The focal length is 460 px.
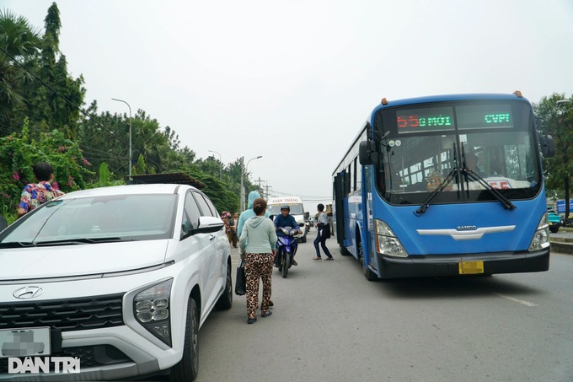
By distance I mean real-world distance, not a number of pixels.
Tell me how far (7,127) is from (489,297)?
21.1 metres

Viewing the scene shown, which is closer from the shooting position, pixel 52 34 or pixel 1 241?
pixel 1 241

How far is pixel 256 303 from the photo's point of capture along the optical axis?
6078 millimetres

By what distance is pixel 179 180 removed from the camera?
63.8 feet

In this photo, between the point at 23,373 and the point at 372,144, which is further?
the point at 372,144

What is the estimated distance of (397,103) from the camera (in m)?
7.36

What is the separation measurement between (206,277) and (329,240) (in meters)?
20.8

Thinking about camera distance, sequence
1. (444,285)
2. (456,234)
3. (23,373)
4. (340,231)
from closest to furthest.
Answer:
(23,373) → (456,234) → (444,285) → (340,231)

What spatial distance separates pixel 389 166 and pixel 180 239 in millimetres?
4072

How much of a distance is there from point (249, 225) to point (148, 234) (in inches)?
97.3

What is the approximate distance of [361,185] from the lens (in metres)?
8.66

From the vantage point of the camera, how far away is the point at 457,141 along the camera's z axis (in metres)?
7.04

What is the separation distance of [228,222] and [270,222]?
1543cm

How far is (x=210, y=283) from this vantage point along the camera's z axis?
505 cm

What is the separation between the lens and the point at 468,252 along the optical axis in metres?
6.69

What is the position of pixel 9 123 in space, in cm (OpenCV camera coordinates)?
(-1242, -302, 2070)

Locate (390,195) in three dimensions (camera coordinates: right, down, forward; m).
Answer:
(1.58, 0.06, 6.99)

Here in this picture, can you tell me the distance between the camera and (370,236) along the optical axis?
7.71 meters

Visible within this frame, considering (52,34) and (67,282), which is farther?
(52,34)

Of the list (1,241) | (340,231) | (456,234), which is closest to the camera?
(1,241)

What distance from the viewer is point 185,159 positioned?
59938 millimetres

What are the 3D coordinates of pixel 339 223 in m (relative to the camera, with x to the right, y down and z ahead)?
(1.59, 0.97, 13.93)

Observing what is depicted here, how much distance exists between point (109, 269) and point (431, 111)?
563cm
